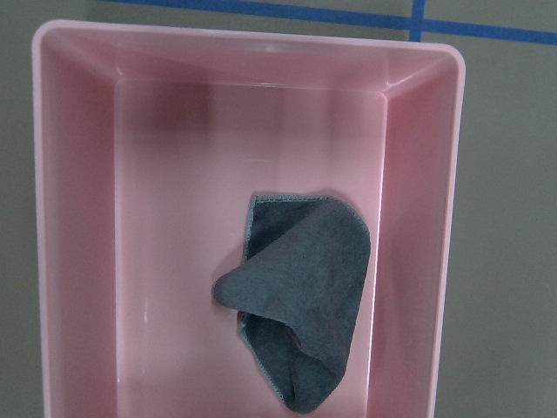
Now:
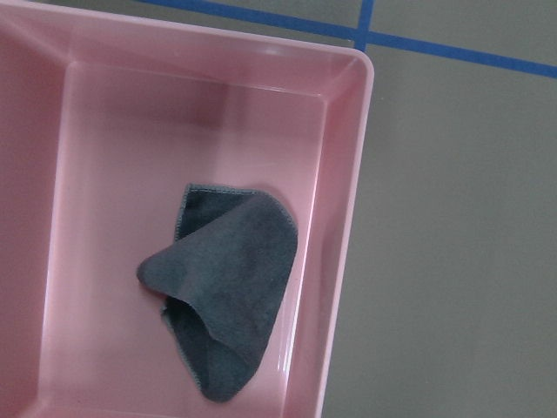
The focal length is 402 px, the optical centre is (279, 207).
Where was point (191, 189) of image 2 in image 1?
[256, 201]
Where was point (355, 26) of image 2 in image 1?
[409, 15]
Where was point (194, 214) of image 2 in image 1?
[262, 226]
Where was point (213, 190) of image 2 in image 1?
[279, 199]
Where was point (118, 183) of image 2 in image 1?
[181, 202]
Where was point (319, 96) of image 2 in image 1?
[380, 92]
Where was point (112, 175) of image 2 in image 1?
[174, 195]
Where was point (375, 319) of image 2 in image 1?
[450, 312]
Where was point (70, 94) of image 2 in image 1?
[121, 114]
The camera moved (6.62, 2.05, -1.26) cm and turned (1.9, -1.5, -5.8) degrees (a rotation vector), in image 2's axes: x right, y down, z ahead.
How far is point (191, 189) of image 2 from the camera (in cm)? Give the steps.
Same point in image 1: (256, 201)
Lens distortion: small
Without the rotation = (256, 201) rotated by (-1.9, 1.5, 5.8) degrees = (267, 213)
Shift in x = 267 - 191 = 76 px
Pixels from centre = 267 - 279 = -12 px
Depth = (focal length * move right - pixels from centre * move ahead) / shift = (402 * 6.62 - (-12) * (-1.26)) / 76 = (2661.24 - 15.12) / 76 = 2646.12 / 76 = 34.8 cm
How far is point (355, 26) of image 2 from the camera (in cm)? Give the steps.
Same point in image 1: (409, 15)
Lens distortion: small
Without the rotation = (409, 15) rotated by (-1.9, 1.5, 5.8) degrees = (437, 44)
Shift in x = 437 - 355 = 82 px
Pixels from centre = 437 - 279 = 158 px
Depth = (focal length * move right - pixels from centre * move ahead) / shift = (402 * 6.62 - 158 * (-1.26)) / 82 = (2661.24 - (-199.08)) / 82 = 2860.32 / 82 = 34.9 cm
